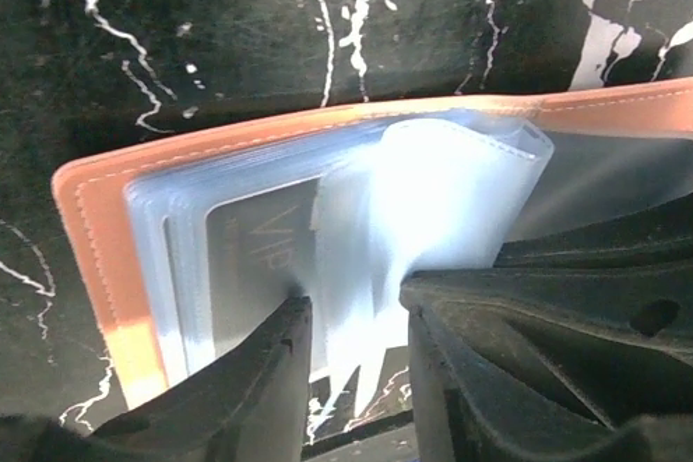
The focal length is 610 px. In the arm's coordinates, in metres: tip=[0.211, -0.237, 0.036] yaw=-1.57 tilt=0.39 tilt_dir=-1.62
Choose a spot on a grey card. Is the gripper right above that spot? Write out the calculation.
Grey card: pixel (252, 256)
Going straight down, the gripper lands at: (340, 280)
Gap right in the image ≈ -0.020 m
Gap up in the image ≈ 0.019 m
Image right, in the arm's axes = (cos(yaw), sin(yaw)) = (cos(-1.57), sin(-1.57)) = (0.001, -1.000)
Image up, in the arm's axes = (-sin(yaw), cos(yaw)) = (1.000, 0.001)
Move = gap right · image right + gap up · image up = -0.020 · (0.001, -1.000) + 0.019 · (1.000, 0.001) = (0.019, 0.020) m
Target = tip + move = (0.211, -0.237) + (0.019, 0.020) = (0.230, -0.217) m
Length of the move = √(0.019² + 0.020²) = 0.028 m
Lined up (within 0.02 m)? 0.028 ≥ 0.02, so no
